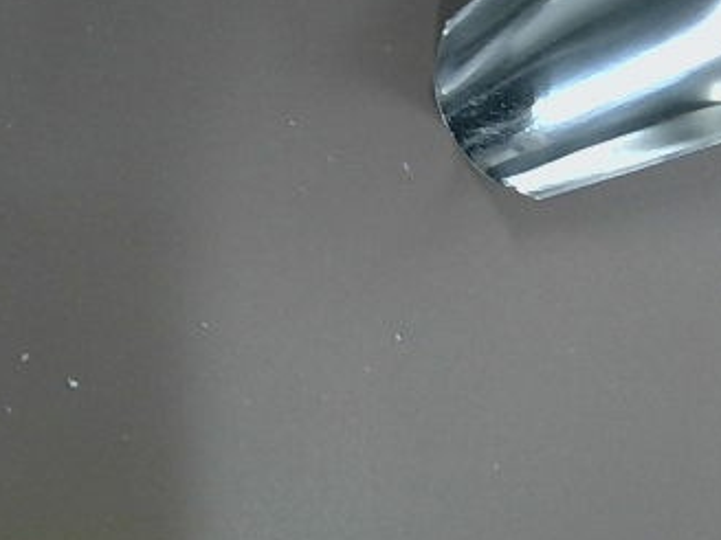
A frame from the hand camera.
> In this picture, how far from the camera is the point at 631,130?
34.6 cm.
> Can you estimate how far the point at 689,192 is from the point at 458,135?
8.9 cm.
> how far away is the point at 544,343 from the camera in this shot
37.4 cm.
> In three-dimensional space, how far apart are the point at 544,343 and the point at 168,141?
15.5 cm.
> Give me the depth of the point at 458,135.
36.0 cm.
